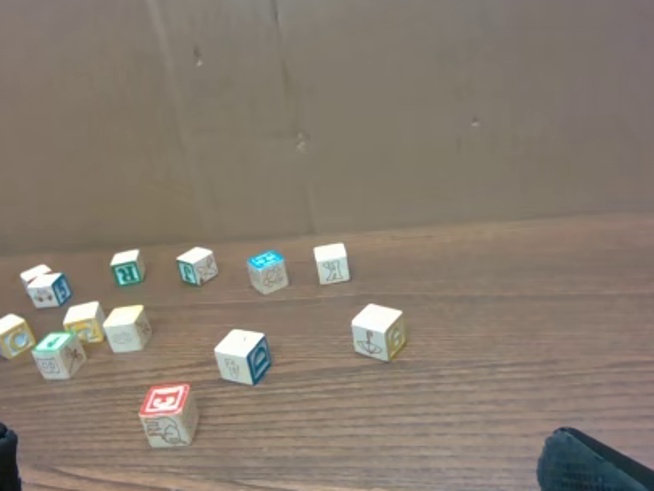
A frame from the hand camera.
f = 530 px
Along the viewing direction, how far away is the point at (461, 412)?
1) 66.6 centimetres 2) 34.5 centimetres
2) 34.5 centimetres

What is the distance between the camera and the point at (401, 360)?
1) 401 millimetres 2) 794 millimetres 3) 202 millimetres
1) 401 millimetres

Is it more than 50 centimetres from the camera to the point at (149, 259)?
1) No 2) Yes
2) Yes

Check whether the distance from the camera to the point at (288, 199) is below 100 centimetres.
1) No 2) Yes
2) Yes

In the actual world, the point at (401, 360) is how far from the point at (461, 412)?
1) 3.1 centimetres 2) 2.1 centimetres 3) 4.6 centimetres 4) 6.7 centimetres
4) 6.7 centimetres

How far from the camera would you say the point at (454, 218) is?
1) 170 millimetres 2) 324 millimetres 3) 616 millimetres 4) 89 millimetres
3) 616 millimetres

